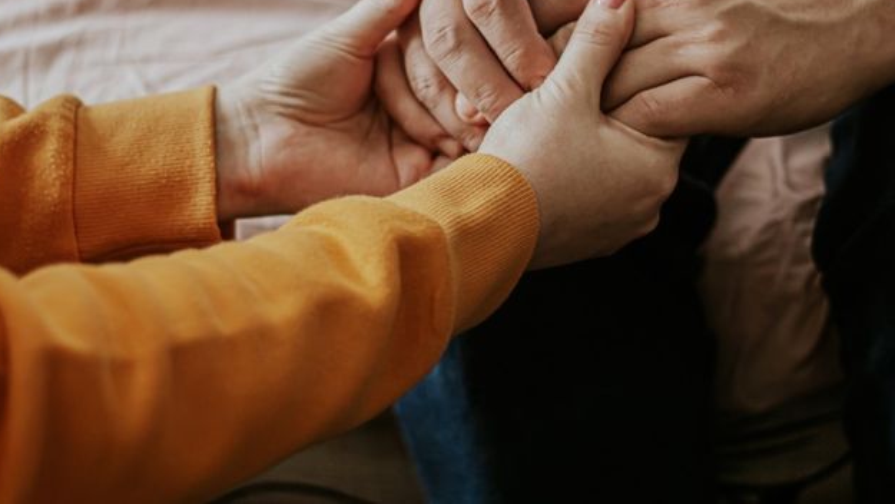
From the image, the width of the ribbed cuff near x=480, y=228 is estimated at 7.0 cm.
